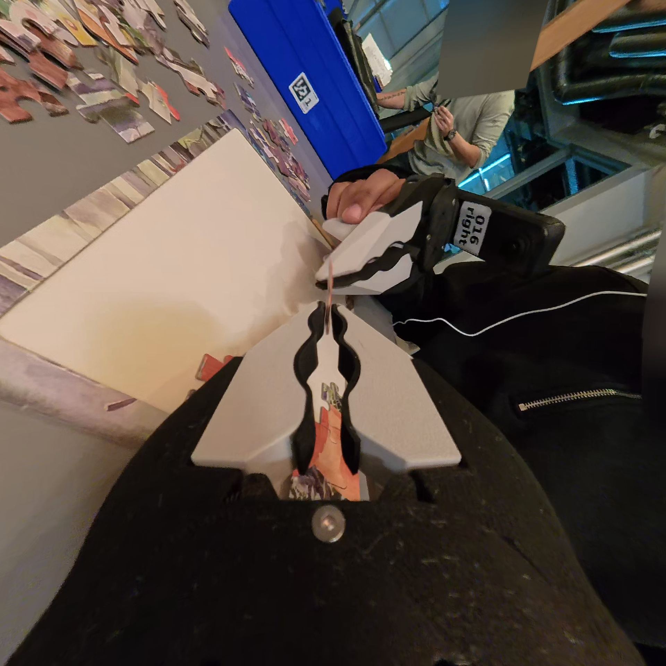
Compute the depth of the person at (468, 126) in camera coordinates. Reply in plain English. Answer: The person at (468, 126) sits 170.0 cm from the camera.
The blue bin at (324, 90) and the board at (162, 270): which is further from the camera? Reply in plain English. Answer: Measured from the camera, the farther of the blue bin at (324, 90) and the board at (162, 270) is the blue bin.
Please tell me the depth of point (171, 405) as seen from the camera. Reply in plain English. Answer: From the look of it, point (171, 405) is 11.6 cm from the camera.
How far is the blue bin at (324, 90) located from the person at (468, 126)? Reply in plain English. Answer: Taking depth into account, the blue bin at (324, 90) and the person at (468, 126) are 177.2 cm apart.
